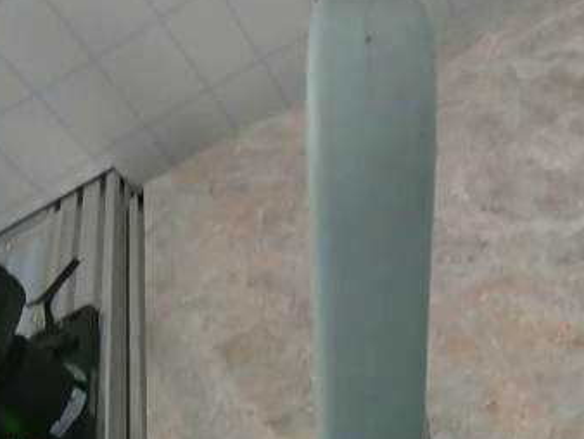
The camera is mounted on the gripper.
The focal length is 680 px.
- Quick one: depth of the phone case at (x=370, y=256), in inches? Reply in plain English.
- The distance between the lens and the phone case at (x=370, y=256) is 2.2 inches.
- the depth at the spot at pixel (x=239, y=163), in inches? Reply in plain English.
- From the viewpoint of this photo, the spot at pixel (x=239, y=163) is 25.9 inches away.
- How much distance separates the camera from the spot at pixel (x=303, y=310), in inches? Reply in plain English.
- The distance between the lens and the spot at pixel (x=303, y=310) is 18.8 inches.
- Is the spot at pixel (x=482, y=204) further back in the scene than the spot at pixel (x=156, y=89)? Yes or no?
- No
